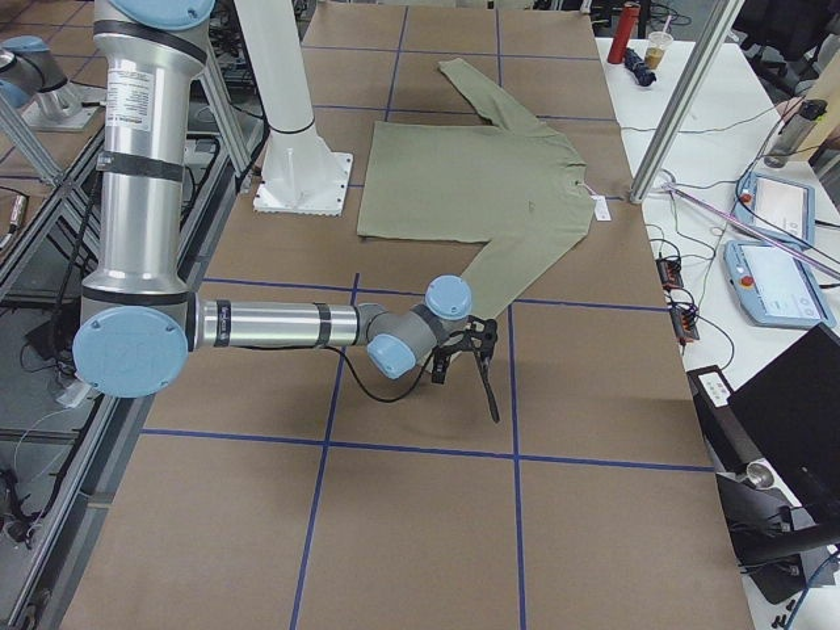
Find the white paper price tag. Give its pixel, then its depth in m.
(601, 210), 1.422 m
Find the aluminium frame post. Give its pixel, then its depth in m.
(717, 29), 1.027 m
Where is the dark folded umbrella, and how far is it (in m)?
(633, 61), 2.041 m
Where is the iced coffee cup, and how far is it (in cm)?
(659, 42), 200.7 cm
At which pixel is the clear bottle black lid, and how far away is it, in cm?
(794, 127), 162.7 cm
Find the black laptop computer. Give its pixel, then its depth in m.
(793, 403), 0.860 m
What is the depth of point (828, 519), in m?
0.869
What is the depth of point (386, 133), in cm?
162.8
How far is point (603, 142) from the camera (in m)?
1.623
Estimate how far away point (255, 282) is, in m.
1.268
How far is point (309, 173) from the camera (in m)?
1.385
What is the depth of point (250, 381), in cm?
110.3
